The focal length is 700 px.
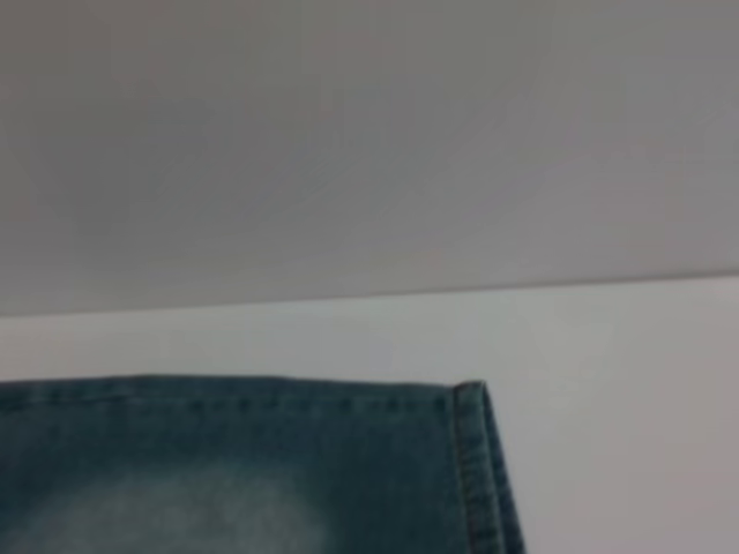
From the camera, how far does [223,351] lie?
47.1cm

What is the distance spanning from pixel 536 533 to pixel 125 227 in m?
0.304

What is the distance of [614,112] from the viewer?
39.6cm

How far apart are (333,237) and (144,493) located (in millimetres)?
189

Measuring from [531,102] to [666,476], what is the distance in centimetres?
21.3

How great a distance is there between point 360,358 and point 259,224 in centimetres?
10.9

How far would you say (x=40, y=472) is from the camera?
400mm

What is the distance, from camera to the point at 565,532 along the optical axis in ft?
1.145

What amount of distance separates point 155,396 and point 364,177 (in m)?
0.188

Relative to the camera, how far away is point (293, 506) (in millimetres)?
370

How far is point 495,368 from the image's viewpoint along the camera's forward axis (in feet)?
1.437

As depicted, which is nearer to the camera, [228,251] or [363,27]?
[363,27]

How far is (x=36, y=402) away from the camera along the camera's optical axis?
0.441 metres

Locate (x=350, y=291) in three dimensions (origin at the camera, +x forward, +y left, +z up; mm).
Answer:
(496, 19, -9)

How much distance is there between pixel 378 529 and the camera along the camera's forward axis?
0.355 m

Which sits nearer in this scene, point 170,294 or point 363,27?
point 363,27

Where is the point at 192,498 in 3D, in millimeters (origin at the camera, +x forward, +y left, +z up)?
(380, 100, -118)

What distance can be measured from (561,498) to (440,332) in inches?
5.47

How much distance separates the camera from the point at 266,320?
492 millimetres

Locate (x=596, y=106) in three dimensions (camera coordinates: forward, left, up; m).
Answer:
(0.393, -0.122, 0.096)
